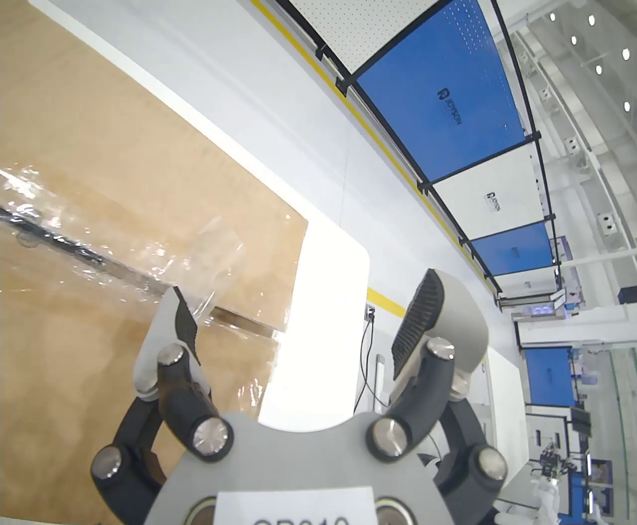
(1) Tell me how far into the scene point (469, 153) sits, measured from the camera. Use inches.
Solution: 92.2 in
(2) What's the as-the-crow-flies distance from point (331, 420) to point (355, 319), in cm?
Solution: 19.3 cm
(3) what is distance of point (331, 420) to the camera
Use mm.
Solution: 435 mm
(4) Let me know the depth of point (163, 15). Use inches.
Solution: 40.2 in
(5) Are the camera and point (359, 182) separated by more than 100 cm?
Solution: yes
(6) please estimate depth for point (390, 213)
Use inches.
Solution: 85.4 in
